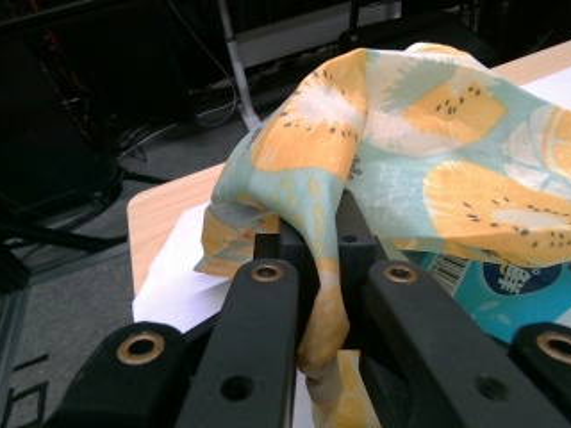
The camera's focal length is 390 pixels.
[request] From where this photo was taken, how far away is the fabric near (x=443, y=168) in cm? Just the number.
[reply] 14.5
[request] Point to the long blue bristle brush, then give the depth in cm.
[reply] Not in the image.
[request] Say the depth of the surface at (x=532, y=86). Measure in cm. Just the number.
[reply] 52.1
